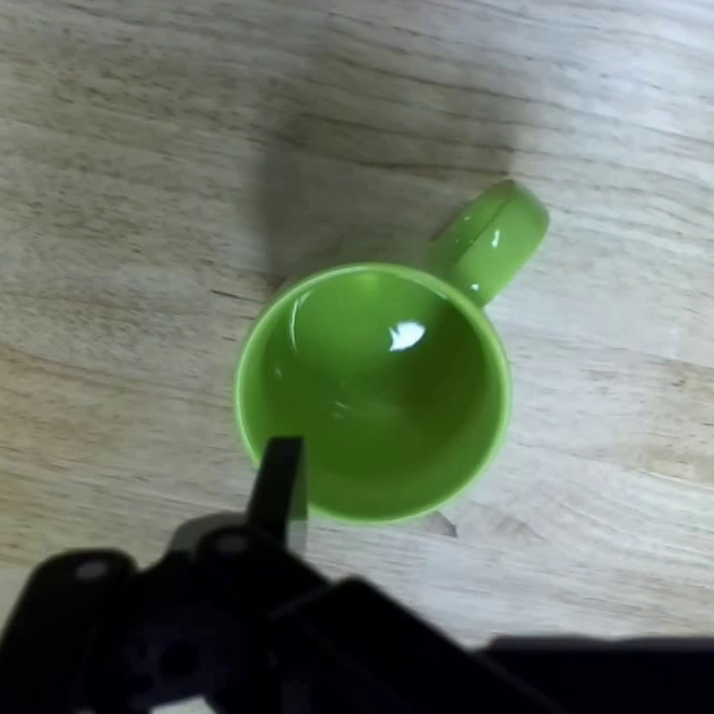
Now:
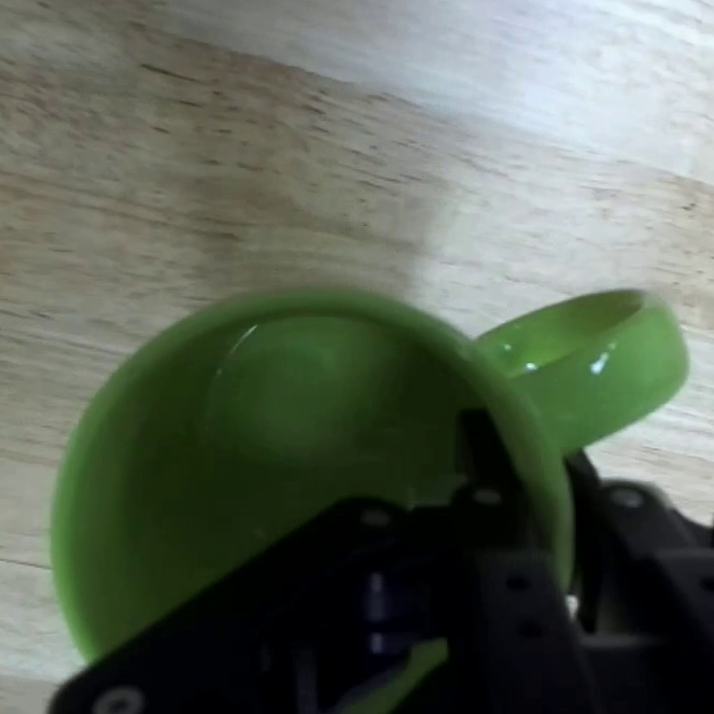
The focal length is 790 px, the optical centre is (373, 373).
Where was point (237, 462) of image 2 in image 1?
hidden
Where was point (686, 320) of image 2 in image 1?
[680, 474]
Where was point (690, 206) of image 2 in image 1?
[680, 382]
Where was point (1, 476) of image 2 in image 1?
hidden
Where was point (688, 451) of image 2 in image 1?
[687, 581]
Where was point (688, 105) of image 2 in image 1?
[673, 301]
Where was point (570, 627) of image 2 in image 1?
on the gripper
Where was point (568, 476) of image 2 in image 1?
on the gripper
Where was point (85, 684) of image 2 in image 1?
on the gripper
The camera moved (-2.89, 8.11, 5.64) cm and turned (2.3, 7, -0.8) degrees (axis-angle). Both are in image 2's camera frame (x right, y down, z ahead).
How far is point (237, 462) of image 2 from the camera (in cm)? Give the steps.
In image 1: hidden, so can't triangulate
Depth by eye ~ 21.1 cm
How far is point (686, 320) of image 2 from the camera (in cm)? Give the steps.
In image 1: (680, 474)
Lens distortion: small
Corrected for the turn = (680, 474) rotated by (-2.3, -7, 0.8) degrees = (573, 505)
Shift in y = 505 - 320 = 185 px
Pixels from centre = 505 - 373 = 132 px
Depth = (focal length * move down - pixels from centre * move ahead) / shift = (790 * 8.11 - 132 * 5.64) / 185 = (6406.9 - 744.48) / 185 = 5662.42 / 185 = 30.6 cm
